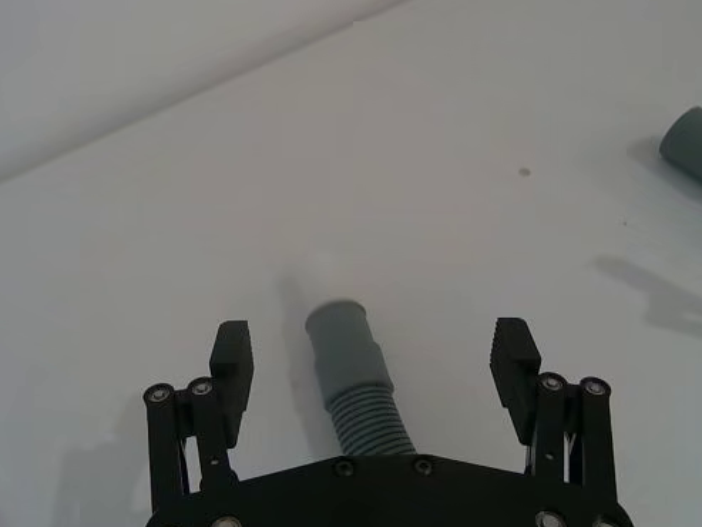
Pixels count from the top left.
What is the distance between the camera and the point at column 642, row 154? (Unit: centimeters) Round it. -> About 31 centimeters from the camera.
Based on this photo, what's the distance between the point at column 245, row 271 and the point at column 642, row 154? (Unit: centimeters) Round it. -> approx 23 centimeters
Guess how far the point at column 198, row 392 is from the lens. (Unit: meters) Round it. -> Looks like 0.14 meters.
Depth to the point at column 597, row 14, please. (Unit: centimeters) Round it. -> Depth: 39 centimeters.
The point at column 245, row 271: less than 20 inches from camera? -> yes
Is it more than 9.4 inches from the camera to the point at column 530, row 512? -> no
